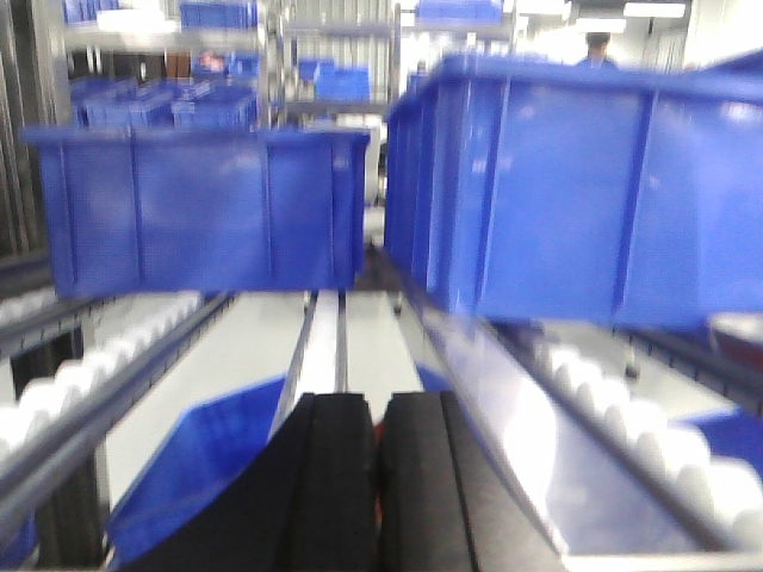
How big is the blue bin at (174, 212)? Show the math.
Physical span ≈ 31.8 cm
Endpoints: (45, 211), (361, 215)
Span in pixels = √((361 − 45)² + (215 − 211)²) = 316 px
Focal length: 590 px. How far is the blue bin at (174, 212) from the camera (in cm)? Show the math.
Distance = focal length × physical span / span in pixels = 590 × 31.8 / 316 = 59.4 cm
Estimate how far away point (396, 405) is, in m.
0.101
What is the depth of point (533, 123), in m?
0.383
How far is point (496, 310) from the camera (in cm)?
40.8
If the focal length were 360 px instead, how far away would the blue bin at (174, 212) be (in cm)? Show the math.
Distance = focal length × physical span / span in pixels = 360 × 31.8 / 316 = 36.2 cm
